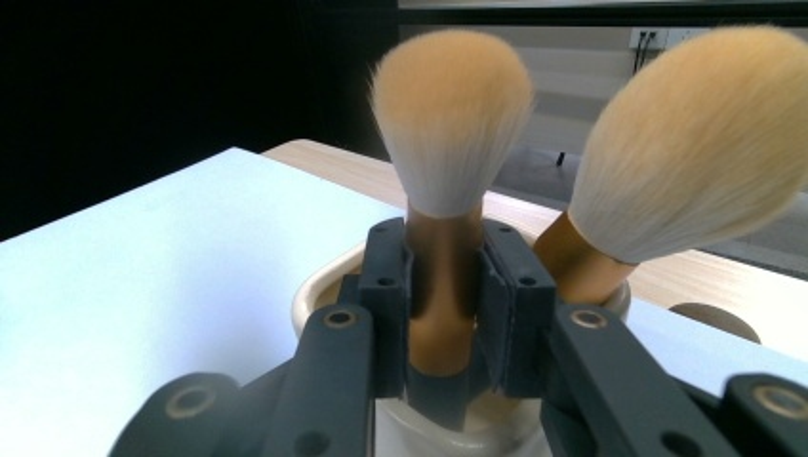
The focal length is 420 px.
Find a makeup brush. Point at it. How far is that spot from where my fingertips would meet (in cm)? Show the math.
Where the fingertips would meet: pixel (436, 251), depth ≈ 11.2 cm
Makeup brush: pixel (694, 168), depth ≈ 7.9 cm
Forward = object depth − fingertip depth = 7.9 − 11.2 = -3.3 cm
Right of the fingertips ≈ 4.7 cm
Down from the fingertips ≈ -1.8 cm
Total distance = √(forward² + right² + down²) = √((-3.3)² + 4.7² + (-1.8)²) = 6.0 cm
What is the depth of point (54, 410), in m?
0.234
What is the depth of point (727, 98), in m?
0.077
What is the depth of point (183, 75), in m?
1.211
